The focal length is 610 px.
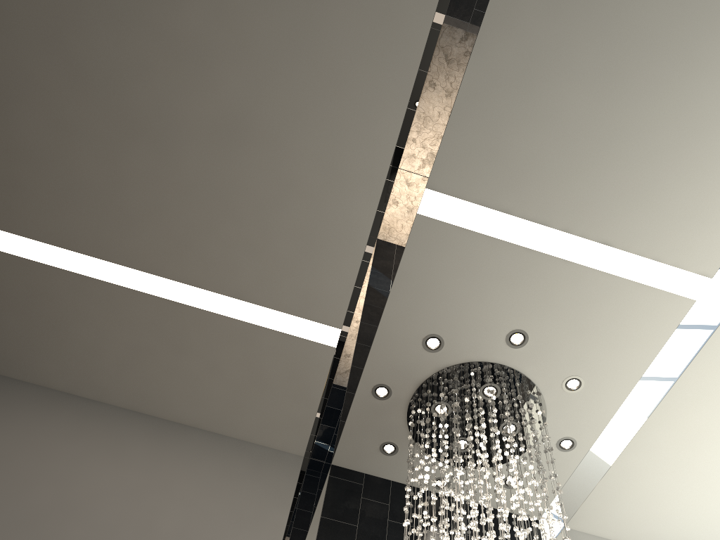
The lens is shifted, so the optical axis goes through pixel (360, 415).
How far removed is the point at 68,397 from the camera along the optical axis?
239 inches

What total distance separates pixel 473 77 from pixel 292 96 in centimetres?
123

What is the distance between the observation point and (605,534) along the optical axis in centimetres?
661

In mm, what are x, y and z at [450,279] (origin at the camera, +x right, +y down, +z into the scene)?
(734, -1106, 4922)

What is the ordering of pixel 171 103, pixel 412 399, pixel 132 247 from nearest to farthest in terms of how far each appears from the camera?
1. pixel 171 103
2. pixel 132 247
3. pixel 412 399

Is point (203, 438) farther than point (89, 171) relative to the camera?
Yes

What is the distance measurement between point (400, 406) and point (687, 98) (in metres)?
3.22

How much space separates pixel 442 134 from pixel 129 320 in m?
3.14

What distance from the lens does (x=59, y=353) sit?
229 inches

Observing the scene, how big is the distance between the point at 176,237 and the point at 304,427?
7.10ft

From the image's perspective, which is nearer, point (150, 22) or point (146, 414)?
point (150, 22)

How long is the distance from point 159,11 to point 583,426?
4716 mm

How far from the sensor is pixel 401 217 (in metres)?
4.64

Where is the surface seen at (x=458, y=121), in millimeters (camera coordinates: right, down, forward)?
(681, -2029, 4179)

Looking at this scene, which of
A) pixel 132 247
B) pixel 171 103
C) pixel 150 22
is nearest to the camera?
pixel 150 22

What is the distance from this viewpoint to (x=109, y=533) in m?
5.06

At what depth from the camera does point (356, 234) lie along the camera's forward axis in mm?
4765

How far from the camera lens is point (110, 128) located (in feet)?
14.6

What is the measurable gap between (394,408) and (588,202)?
2435 millimetres

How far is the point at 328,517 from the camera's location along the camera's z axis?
19.1 ft

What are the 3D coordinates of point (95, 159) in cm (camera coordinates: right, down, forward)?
(-201, -195, 460)

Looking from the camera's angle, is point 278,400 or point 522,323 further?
point 278,400

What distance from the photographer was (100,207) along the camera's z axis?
484 cm
